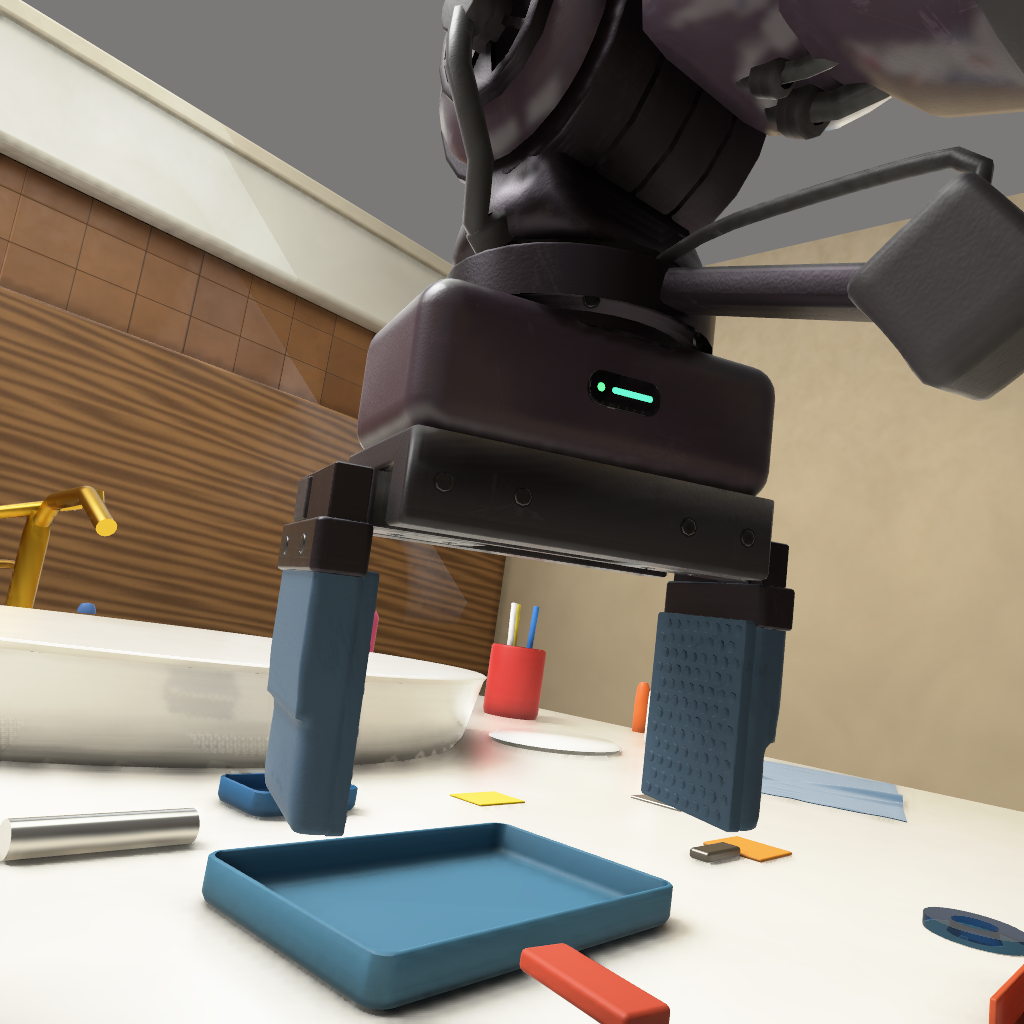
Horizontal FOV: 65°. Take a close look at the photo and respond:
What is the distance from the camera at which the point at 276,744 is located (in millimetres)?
175

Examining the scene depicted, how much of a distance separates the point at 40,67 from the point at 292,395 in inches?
38.09

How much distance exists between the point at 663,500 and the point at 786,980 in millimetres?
330

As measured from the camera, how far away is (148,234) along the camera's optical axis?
2111mm

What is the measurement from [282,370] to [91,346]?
560mm

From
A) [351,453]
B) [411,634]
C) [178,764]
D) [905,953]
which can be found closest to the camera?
[905,953]

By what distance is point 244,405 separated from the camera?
226.6 cm

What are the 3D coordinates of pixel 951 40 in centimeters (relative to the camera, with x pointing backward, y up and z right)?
(-13.4, 7.9, 7.3)

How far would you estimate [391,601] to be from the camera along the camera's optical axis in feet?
8.725

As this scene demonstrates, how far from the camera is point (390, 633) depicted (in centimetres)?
265.6

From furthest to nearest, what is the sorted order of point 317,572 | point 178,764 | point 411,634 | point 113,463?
point 411,634, point 113,463, point 178,764, point 317,572

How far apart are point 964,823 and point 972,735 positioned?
1.079 m

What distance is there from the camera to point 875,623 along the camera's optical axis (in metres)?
2.140

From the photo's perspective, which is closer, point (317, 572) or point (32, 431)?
point (317, 572)

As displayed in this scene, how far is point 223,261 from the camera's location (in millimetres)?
2267

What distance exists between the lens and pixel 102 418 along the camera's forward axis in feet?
6.504

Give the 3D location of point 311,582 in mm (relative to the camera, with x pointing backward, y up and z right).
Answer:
(-157, -14, -39)

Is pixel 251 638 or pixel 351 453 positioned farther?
pixel 351 453

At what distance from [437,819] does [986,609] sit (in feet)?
5.989

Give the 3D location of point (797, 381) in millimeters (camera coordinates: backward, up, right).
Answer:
(-2436, 397, 868)

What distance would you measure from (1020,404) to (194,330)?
2.176 metres

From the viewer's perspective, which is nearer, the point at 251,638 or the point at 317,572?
the point at 317,572

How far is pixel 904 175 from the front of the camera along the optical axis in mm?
138
